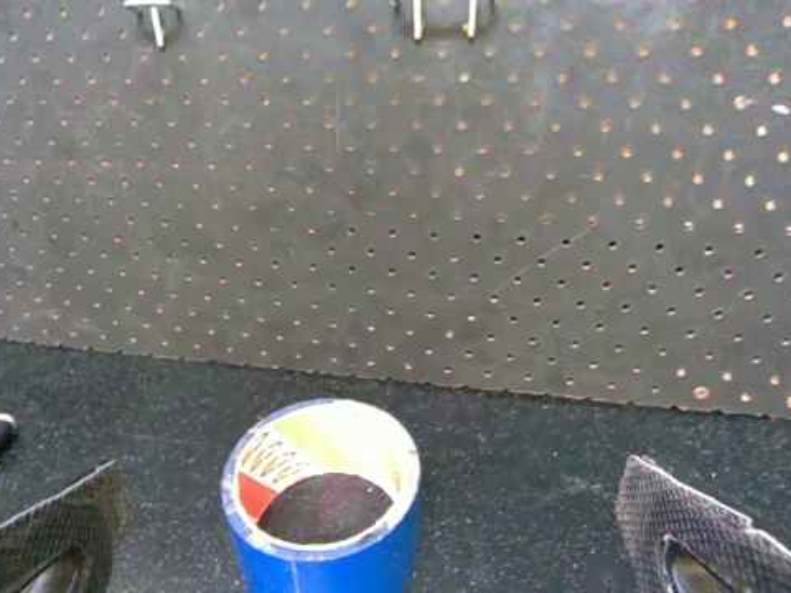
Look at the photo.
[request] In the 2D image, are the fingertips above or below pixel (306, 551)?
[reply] In the 2D image, the fingertips are above pixel (306, 551).
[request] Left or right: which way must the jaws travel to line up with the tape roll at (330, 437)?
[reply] Left, as far as I can tell.
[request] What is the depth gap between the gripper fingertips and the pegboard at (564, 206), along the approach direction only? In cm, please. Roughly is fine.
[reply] 23 cm ahead.
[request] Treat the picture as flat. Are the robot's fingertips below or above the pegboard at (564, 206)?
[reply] The robot's fingertips appear below the pegboard at (564, 206) in the picture.
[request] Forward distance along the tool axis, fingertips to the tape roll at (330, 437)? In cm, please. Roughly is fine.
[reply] Approx. 15 cm.
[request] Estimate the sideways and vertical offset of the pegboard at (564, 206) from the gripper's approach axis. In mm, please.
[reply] It's 105 mm to the right and 24 mm down.
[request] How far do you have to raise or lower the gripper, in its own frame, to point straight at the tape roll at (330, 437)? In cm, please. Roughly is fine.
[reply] Move the gripper 13 cm down.
